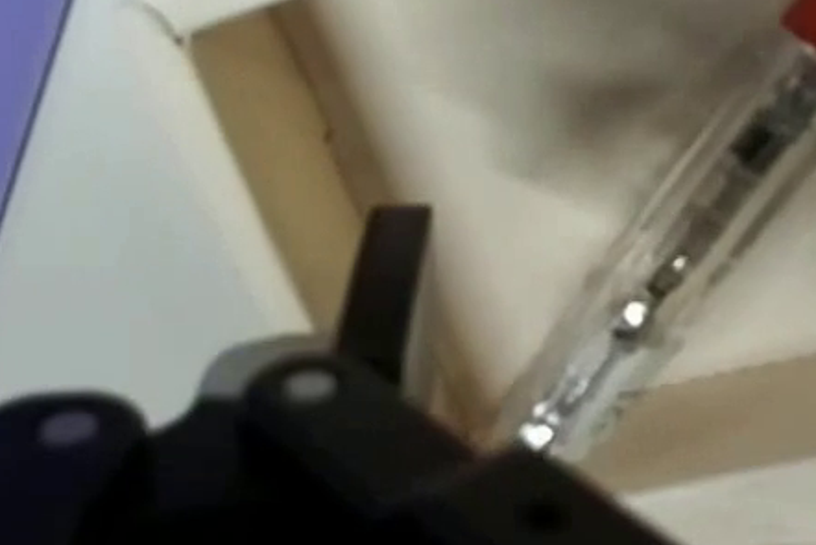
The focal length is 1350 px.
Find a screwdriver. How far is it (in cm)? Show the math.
Position in the image: (696, 235)
Edges: (649, 188), (739, 258)
Span in pixels = √((739 - 649)² + (258 - 188)²) = 114 px
True span ≈ 1.6 cm
Distance from the camera = focal length · true span / span in pixels = 1350 · 1.6 / 114 = 18.9 cm
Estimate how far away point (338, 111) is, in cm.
18.8
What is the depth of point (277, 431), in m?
0.109
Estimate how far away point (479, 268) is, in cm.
19.8
